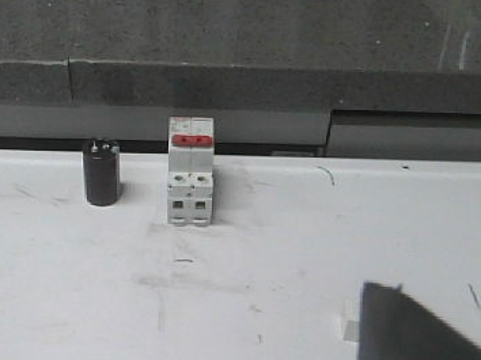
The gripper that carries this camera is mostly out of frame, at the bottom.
The left-right offset of the dark cylinder with respect to the end effector is 6 cm left.
